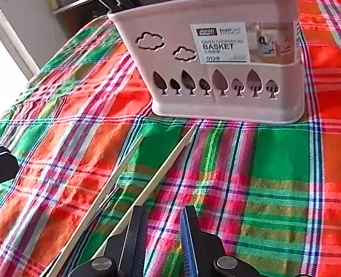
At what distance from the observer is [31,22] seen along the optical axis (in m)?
1.147

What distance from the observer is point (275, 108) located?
0.195 metres

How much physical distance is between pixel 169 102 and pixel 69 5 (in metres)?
1.313

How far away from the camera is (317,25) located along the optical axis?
11.37 inches

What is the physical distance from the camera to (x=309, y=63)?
0.237m

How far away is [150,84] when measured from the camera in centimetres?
23.3

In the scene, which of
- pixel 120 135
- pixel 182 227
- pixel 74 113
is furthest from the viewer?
pixel 74 113

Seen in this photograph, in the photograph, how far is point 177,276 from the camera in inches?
5.55

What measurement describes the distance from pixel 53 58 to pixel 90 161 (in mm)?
370

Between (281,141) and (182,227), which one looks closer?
(182,227)

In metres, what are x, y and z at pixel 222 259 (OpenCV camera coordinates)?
(0.018, 0.042, 0.080)

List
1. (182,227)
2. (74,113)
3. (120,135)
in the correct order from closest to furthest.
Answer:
(182,227)
(120,135)
(74,113)

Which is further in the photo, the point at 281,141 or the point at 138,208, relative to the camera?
the point at 281,141

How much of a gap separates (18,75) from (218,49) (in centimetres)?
144.7

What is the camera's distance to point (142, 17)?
0.176 meters

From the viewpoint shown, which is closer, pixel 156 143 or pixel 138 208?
pixel 138 208

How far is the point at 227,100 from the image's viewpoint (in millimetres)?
212

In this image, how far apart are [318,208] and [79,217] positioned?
0.595ft

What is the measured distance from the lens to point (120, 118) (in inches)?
10.45

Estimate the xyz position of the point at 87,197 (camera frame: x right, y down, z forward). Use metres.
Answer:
(-0.071, 0.050, 0.208)

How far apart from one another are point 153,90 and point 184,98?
0.031 metres

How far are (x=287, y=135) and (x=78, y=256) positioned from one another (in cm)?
18.7

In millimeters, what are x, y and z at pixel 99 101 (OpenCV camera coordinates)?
(-86, -45, 299)
